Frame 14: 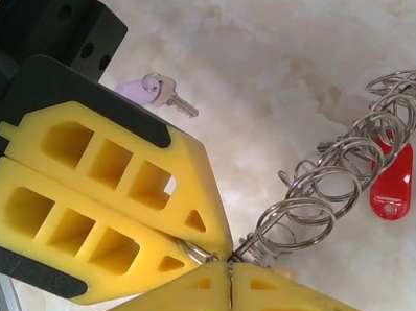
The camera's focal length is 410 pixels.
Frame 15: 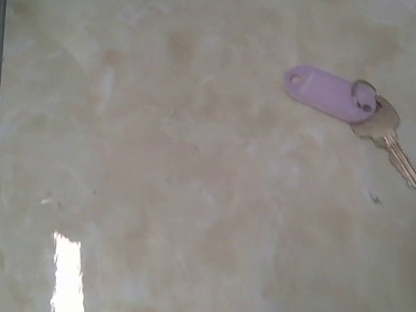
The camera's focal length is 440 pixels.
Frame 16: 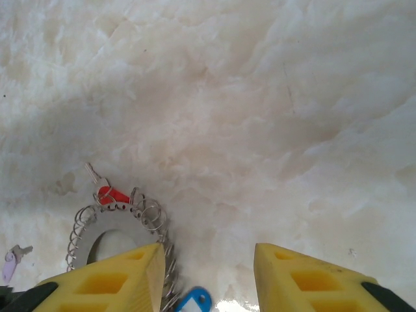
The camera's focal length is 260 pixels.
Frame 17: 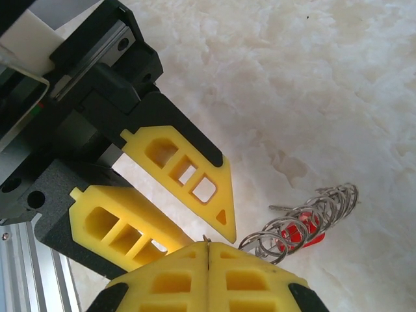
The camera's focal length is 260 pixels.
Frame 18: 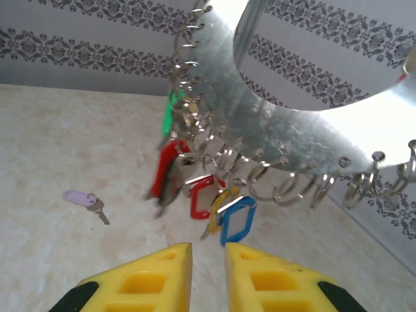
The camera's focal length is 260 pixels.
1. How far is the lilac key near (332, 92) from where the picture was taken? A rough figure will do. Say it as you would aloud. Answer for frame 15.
Two hundred twenty-four millimetres
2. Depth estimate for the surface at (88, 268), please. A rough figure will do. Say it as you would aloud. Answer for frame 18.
Three hundred nine millimetres
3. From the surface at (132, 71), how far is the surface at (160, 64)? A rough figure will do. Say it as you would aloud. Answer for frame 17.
Seventeen millimetres
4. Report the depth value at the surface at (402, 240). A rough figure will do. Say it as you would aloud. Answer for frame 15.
One hundred eighty-seven millimetres
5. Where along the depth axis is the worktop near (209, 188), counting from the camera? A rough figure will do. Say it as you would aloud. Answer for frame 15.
Two hundred five millimetres
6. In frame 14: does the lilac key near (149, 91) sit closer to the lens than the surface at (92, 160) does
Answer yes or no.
No
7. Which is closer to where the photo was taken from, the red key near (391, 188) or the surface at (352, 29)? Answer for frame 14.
The red key near (391, 188)
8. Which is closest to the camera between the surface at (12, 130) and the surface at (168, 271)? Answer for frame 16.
The surface at (168, 271)
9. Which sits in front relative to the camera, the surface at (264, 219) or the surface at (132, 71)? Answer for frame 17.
The surface at (132, 71)
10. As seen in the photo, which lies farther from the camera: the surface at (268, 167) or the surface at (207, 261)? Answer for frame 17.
The surface at (268, 167)
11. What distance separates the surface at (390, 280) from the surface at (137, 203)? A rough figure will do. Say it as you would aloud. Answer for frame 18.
Four hundred seventy-three millimetres
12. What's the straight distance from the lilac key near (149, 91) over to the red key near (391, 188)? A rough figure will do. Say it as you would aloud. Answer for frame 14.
Two hundred one millimetres
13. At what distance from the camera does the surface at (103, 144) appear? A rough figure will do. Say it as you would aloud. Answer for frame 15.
Two hundred twenty millimetres
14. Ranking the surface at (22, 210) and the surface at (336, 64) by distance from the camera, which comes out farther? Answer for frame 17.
The surface at (336, 64)
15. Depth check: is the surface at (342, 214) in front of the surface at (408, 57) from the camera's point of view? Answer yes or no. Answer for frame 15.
Yes
